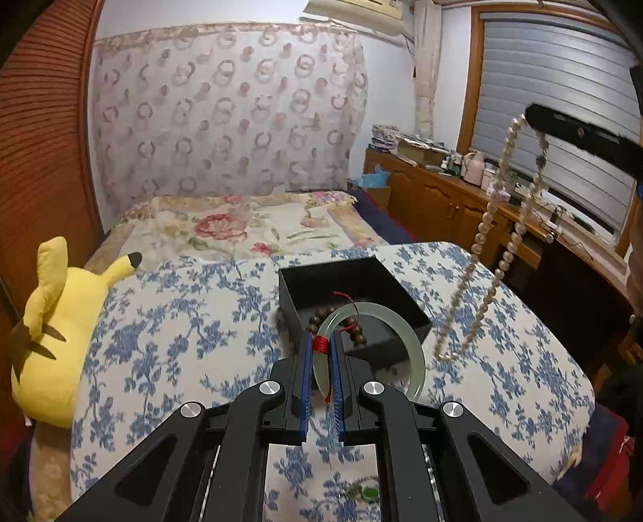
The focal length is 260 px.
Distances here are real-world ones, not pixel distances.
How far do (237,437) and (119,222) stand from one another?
140.5 cm

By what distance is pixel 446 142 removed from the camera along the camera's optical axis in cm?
184.3

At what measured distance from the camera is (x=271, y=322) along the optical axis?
29.3 cm

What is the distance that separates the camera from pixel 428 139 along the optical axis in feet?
5.85

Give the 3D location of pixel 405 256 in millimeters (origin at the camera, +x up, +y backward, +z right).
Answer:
(9, -454, 153)

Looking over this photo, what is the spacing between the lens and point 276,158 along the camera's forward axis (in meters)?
2.02

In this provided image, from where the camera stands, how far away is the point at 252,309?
309mm

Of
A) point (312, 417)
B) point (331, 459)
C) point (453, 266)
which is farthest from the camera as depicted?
point (453, 266)

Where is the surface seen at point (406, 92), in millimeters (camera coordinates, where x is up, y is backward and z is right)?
(1640, -1988, 812)

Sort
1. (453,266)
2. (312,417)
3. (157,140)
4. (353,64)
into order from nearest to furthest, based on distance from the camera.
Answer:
1. (312,417)
2. (453,266)
3. (157,140)
4. (353,64)

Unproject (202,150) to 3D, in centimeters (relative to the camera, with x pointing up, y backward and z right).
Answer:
(89.0, -174.3, -94.3)

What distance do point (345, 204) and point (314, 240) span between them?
1.519 ft

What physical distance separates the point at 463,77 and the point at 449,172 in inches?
35.65

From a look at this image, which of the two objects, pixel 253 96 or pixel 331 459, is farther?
pixel 253 96

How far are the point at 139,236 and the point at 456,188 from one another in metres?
1.76

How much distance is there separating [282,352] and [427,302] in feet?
0.73

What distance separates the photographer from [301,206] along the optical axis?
4.494ft

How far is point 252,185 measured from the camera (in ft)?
6.79

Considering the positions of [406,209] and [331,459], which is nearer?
[331,459]

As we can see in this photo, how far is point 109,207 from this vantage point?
159.3 cm

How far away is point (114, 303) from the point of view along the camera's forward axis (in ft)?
0.90

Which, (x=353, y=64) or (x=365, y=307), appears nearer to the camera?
(x=365, y=307)

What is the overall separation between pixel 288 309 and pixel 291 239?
2.661ft
